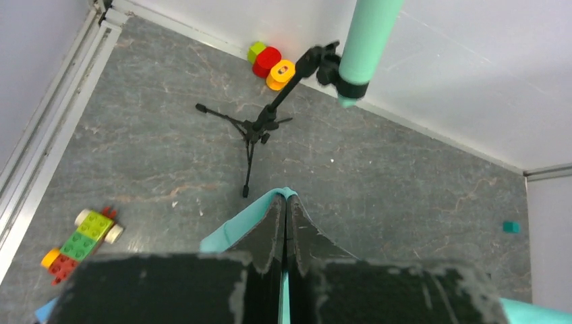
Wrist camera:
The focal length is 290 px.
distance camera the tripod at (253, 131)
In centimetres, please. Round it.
Roughly 50 centimetres
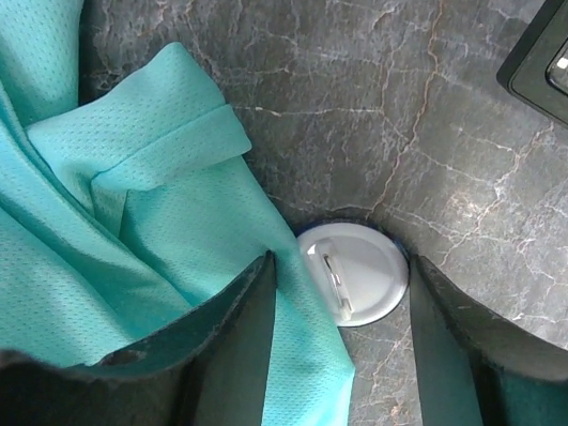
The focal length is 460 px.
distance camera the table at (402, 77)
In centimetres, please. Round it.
Roughly 12 centimetres
